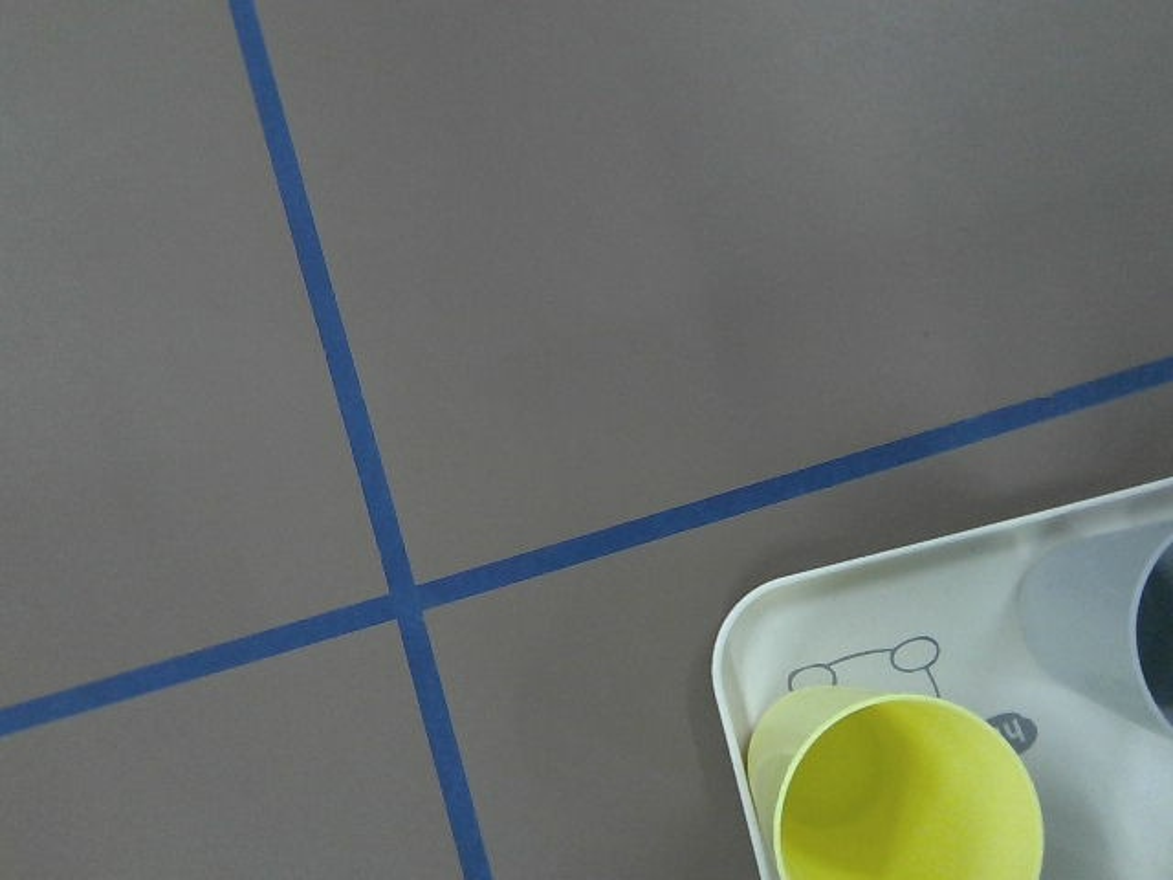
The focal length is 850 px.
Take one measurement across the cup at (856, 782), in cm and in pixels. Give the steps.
Physical size: about 8.4 cm
Opposite edges: (750, 782), (1030, 782)
Size in pixels = 1030 - 750 = 280 px
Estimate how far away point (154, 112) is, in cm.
34.4
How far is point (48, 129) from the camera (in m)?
0.341
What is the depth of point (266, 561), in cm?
32.4
